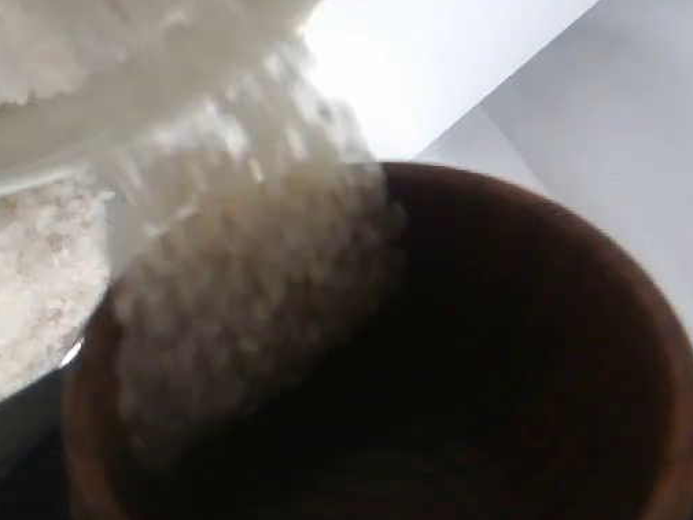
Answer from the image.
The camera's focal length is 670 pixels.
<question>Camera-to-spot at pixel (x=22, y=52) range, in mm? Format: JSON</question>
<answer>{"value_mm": 125}</answer>
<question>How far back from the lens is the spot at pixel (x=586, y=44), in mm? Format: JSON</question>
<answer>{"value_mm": 555}</answer>
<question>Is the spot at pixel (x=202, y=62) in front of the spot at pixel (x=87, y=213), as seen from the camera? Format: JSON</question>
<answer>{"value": true}</answer>
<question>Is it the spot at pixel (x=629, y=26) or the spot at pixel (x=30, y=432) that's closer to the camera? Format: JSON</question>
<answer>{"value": "spot at pixel (x=30, y=432)"}</answer>
